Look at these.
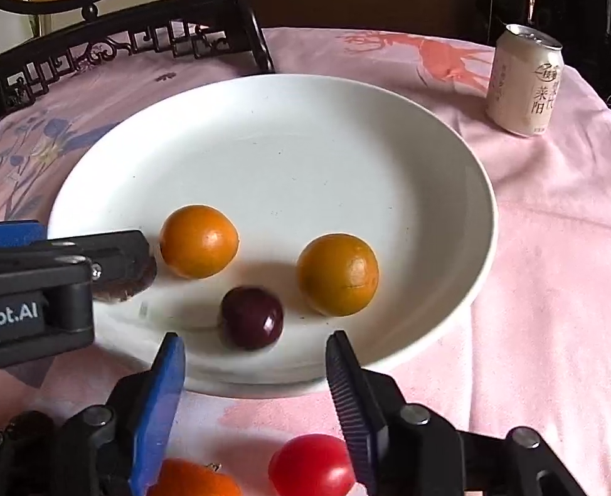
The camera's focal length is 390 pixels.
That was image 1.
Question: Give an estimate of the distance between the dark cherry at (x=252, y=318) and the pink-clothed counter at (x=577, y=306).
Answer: I get 18cm.

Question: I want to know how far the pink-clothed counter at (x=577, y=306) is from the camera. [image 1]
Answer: Its depth is about 18cm.

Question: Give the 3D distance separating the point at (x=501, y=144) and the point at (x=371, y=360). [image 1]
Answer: approx 24cm

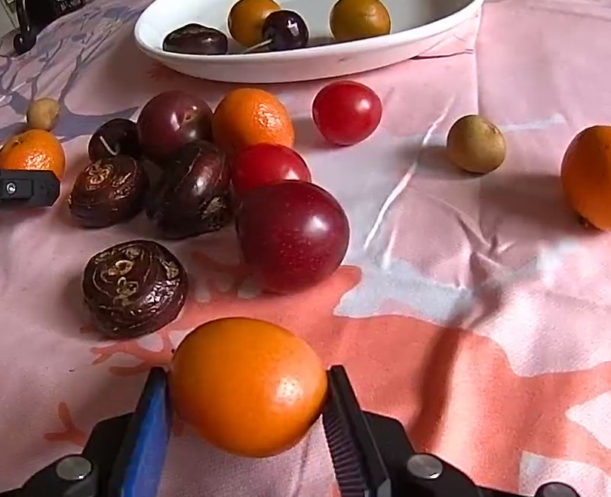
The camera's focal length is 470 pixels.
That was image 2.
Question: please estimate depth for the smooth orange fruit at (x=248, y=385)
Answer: The smooth orange fruit at (x=248, y=385) sits about 10cm away.

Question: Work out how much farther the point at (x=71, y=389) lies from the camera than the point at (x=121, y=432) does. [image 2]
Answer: Approximately 6cm.

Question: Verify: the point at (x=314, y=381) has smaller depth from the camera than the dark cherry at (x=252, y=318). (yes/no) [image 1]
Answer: yes

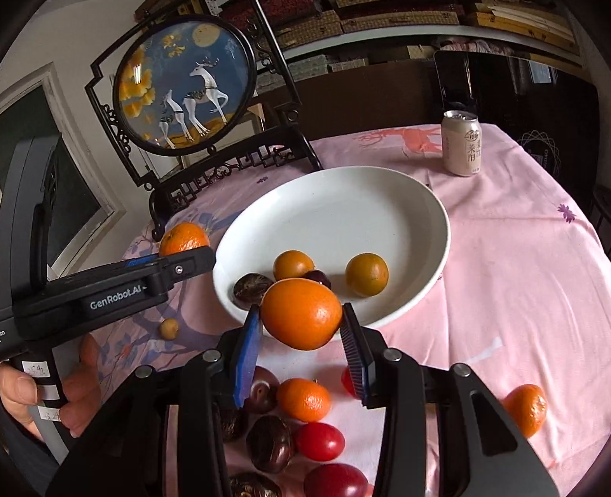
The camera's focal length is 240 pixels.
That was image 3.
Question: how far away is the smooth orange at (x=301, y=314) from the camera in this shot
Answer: Somewhere near 11cm.

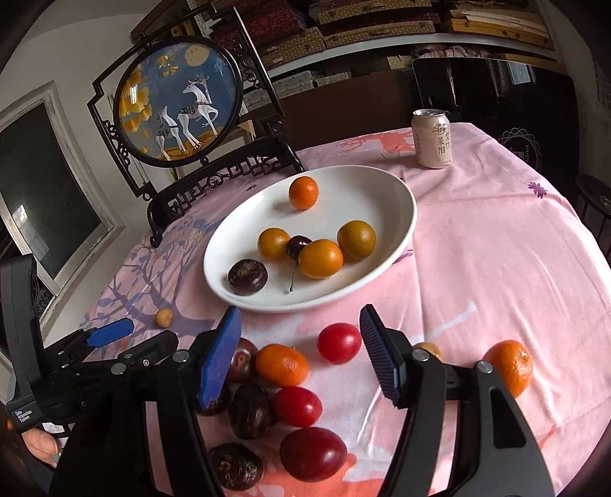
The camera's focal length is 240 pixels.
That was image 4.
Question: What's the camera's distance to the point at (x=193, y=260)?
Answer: Somewhere near 34cm.

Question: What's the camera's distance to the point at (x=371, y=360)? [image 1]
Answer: It's about 14cm away.

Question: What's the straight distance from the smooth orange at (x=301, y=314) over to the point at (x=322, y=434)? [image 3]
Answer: roughly 9cm

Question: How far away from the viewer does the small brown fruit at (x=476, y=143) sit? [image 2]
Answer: Approximately 18cm.

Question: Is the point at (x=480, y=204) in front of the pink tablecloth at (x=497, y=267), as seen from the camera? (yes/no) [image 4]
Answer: no

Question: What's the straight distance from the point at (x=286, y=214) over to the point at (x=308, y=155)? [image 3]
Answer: My estimate is 17cm.

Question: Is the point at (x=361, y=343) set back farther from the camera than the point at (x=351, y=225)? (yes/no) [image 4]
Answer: no

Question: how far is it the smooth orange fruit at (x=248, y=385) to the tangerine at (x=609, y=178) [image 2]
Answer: Around 14cm.

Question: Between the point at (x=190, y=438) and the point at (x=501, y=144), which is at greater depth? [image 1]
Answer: The farther one is the point at (x=501, y=144).

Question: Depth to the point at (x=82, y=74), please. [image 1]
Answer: It's 43cm away.

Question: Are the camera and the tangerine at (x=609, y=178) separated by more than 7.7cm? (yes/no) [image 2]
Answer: yes

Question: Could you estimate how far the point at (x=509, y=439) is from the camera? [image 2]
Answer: I'd say 12cm.

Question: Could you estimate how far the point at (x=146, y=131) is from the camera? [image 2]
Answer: The camera is 21cm from the point at (x=146, y=131).

